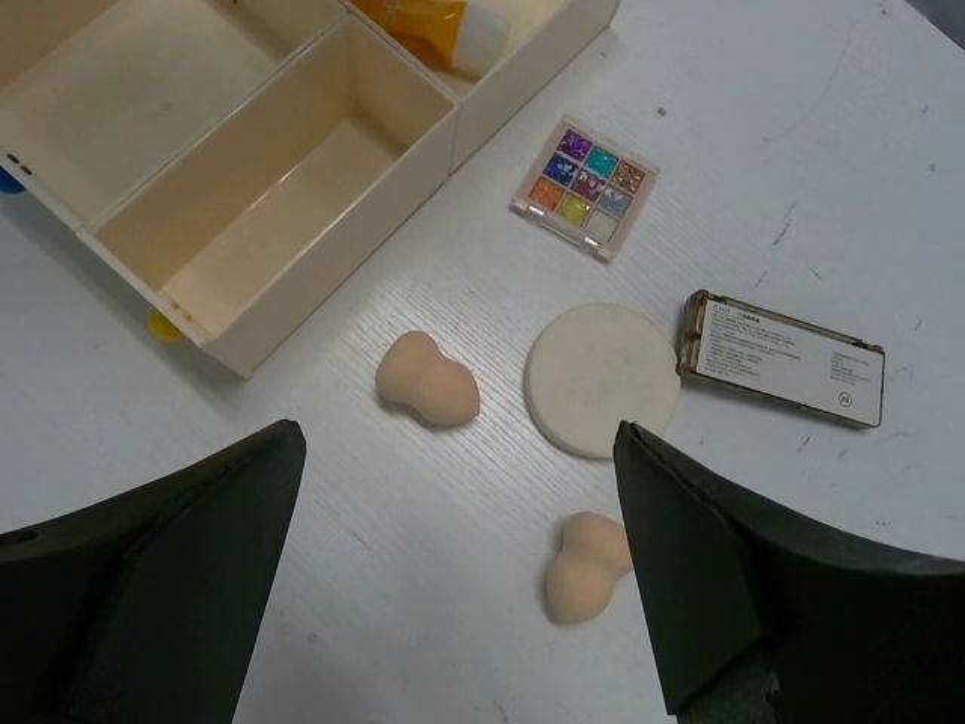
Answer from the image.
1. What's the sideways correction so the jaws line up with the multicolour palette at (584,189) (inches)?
2.6 in to the right
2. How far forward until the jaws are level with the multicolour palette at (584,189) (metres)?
roughly 0.234 m
